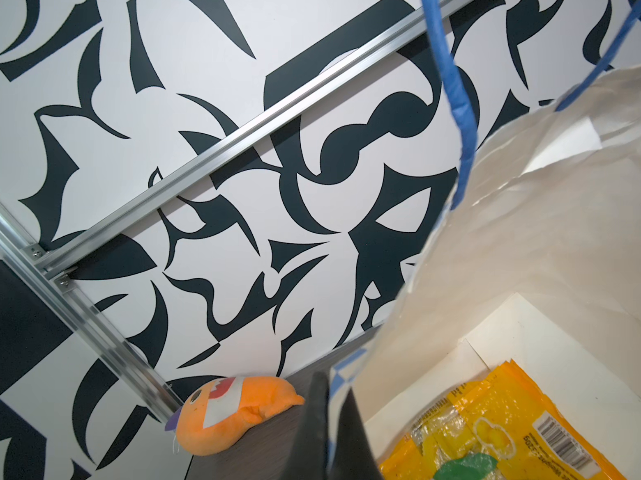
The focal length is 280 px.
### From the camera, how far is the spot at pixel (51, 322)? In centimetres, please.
Looks like 48.2 cm.

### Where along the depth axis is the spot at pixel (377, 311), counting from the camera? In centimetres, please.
The camera is 57.1 cm from the spot at pixel (377, 311).

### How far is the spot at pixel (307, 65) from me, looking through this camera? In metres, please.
Looks like 0.436 m.

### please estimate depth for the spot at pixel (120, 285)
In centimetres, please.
The spot at pixel (120, 285) sits about 52.0 cm away.

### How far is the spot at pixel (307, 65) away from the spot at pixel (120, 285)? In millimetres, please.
Close to 494 mm.

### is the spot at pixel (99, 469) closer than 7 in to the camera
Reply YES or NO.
NO

